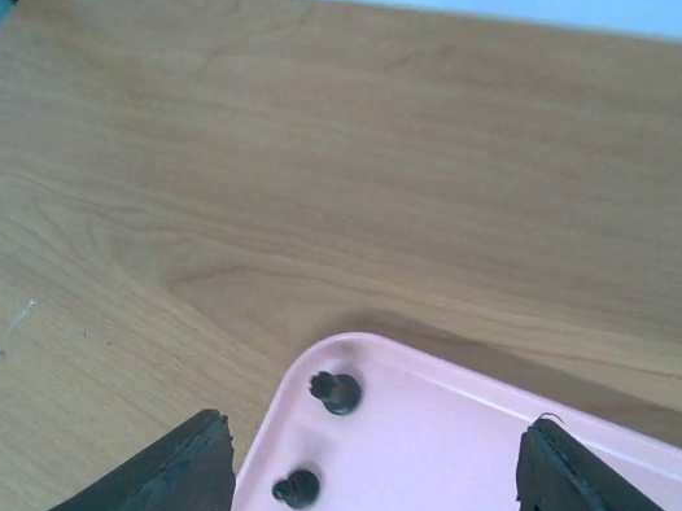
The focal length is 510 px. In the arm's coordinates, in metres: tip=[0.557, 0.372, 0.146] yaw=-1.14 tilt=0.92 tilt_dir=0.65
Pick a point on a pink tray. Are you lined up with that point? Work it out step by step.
Pink tray: pixel (415, 470)
Spot straight below the gripper: (461, 475)
Offset right in the picture ~ -0.018 m
Offset up in the picture ~ 0.002 m
Picture right, in the arm's axes = (cos(yaw), sin(yaw)) = (cos(-1.14), sin(-1.14)) = (0.418, -0.909)
Picture up, in the arm's axes = (-sin(yaw), cos(yaw)) = (0.909, 0.418)
Move = offset right * picture right + offset up * picture up = -0.018 * (0.418, -0.909) + 0.002 * (0.909, 0.418) = (-0.006, 0.017) m
New position = tip + move = (0.557, 0.372) + (-0.006, 0.017) = (0.551, 0.389) m
Length of the move = sqrt((-0.006)**2 + 0.017**2) = 0.018 m
Lined up (within 0.02 m)? 0.018 < 0.02, so yes
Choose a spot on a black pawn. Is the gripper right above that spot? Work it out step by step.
Black pawn: pixel (340, 392)
Spot straight below the gripper: (461, 475)
Offset right in the picture ~ -0.045 m
Offset up in the picture ~ 0.031 m
Picture right, in the arm's axes = (cos(yaw), sin(yaw)) = (cos(-1.14), sin(-1.14)) = (0.418, -0.909)
Picture up, in the arm's axes = (-sin(yaw), cos(yaw)) = (0.909, 0.418)
Move = offset right * picture right + offset up * picture up = -0.045 * (0.418, -0.909) + 0.031 * (0.909, 0.418) = (0.009, 0.054) m
New position = tip + move = (0.557, 0.372) + (0.009, 0.054) = (0.566, 0.426) m
Length of the move = sqrt(0.009**2 + 0.054**2) = 0.055 m
Lined up (within 0.02 m)? 0.055 >= 0.02, so no
